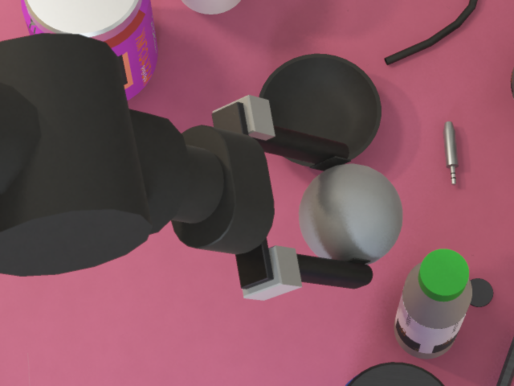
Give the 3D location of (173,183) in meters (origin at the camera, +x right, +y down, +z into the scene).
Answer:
(-0.044, -0.005, 0.830)

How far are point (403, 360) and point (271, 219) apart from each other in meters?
0.22

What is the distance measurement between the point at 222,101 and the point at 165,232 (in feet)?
0.35

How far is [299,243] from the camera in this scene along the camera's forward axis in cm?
110.1

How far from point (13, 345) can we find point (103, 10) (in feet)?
0.78

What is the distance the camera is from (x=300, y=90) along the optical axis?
1.14 meters

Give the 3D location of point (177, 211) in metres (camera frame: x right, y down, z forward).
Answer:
(-0.042, 0.010, 0.841)

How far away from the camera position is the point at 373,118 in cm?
111.3

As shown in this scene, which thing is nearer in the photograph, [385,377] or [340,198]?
[385,377]

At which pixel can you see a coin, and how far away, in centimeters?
(481, 293), 108.5 centimeters

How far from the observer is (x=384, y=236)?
0.99 metres

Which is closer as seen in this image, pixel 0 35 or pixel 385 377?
pixel 385 377

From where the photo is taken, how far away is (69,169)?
29.88 inches

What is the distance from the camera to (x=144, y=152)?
2.669 ft

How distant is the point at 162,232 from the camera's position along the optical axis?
110.5cm

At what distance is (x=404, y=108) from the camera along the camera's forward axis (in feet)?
3.73

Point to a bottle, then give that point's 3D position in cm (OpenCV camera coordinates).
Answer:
(433,304), at (10.9, 6.9, 97.5)

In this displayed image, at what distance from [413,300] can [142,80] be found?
270 millimetres
